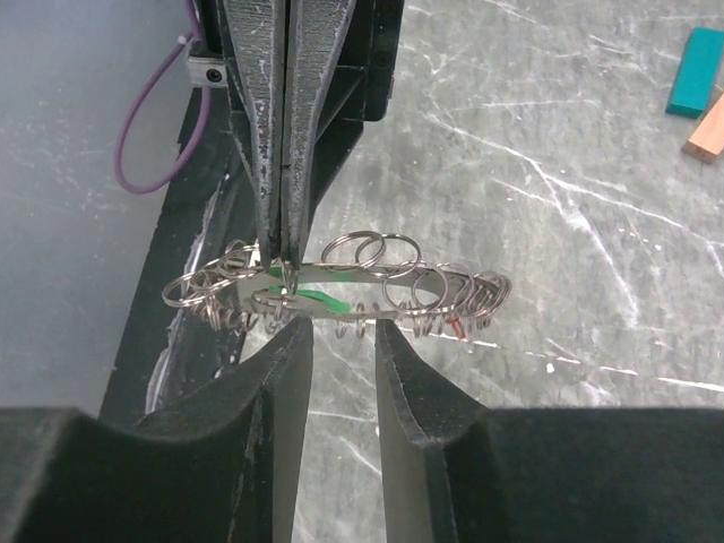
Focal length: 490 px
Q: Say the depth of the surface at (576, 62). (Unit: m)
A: 0.436m
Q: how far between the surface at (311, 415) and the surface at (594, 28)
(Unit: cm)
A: 42.4cm
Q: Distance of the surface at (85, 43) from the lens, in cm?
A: 56.3cm
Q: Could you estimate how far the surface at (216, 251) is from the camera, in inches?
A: 18.1in
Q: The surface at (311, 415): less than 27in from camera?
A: yes
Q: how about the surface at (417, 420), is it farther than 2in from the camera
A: yes
